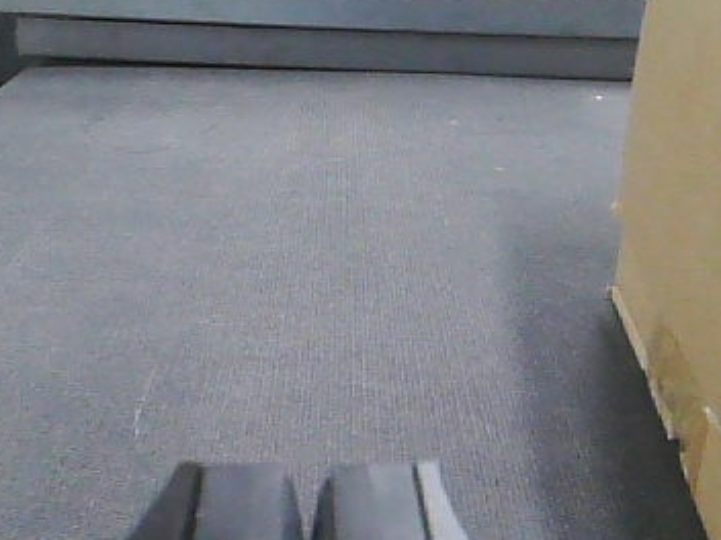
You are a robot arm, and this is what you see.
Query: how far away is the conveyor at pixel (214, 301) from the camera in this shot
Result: around 517 millimetres
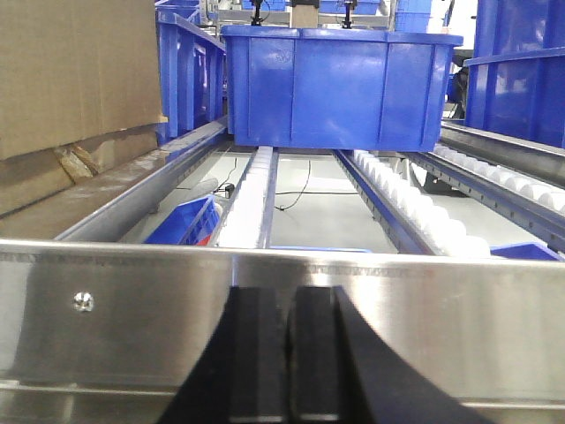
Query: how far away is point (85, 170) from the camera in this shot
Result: around 366 millimetres
